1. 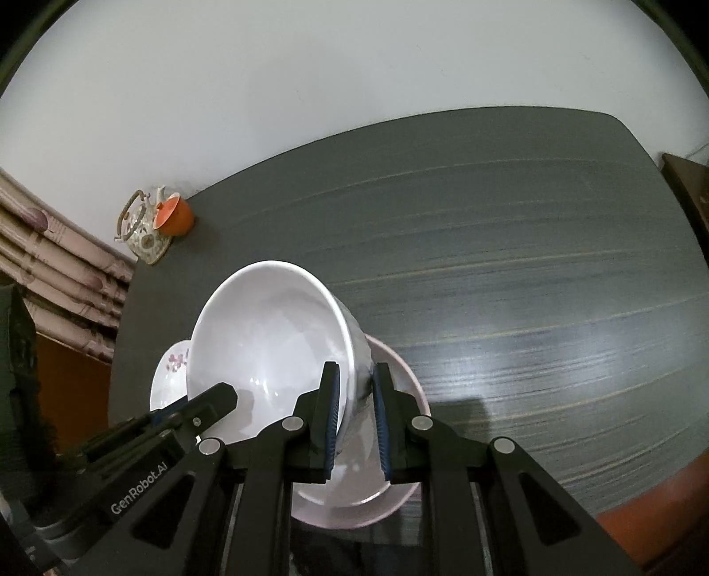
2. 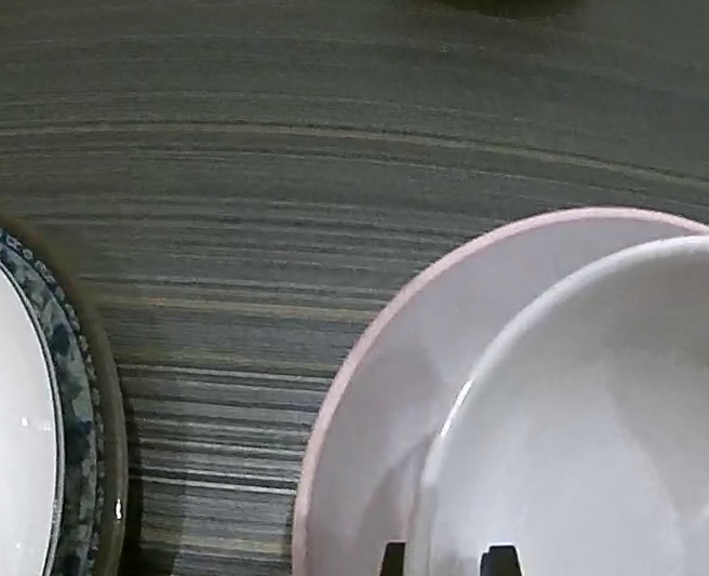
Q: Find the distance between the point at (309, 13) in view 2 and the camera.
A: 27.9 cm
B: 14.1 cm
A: A
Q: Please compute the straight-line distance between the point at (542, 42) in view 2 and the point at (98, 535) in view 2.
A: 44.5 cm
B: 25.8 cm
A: B
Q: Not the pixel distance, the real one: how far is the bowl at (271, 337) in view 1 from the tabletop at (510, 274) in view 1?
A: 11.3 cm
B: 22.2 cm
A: B
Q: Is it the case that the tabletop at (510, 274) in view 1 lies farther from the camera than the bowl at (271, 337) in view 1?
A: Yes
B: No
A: A
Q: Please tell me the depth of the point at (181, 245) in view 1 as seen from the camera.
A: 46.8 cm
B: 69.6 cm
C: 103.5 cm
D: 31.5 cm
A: A
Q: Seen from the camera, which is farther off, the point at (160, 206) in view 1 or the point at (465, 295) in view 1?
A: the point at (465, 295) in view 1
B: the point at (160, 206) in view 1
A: B
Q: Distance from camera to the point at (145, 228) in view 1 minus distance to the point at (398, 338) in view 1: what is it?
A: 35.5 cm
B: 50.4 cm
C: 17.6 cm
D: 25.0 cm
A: C
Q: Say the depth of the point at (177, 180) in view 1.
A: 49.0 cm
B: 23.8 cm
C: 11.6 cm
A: A
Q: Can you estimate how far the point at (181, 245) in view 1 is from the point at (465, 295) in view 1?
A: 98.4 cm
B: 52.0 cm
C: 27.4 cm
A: B
